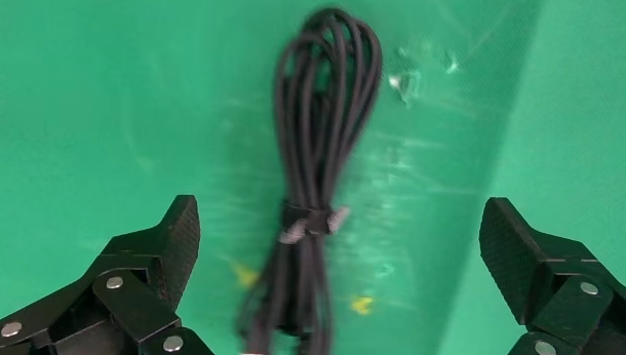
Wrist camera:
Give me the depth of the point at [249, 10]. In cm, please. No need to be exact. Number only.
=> 21
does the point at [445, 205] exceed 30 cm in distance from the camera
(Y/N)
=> N
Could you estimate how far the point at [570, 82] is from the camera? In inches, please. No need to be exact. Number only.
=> 8
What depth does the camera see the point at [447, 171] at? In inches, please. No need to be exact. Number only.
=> 9
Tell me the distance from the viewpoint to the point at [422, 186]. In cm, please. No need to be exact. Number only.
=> 23
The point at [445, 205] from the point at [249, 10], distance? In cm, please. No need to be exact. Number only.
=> 14
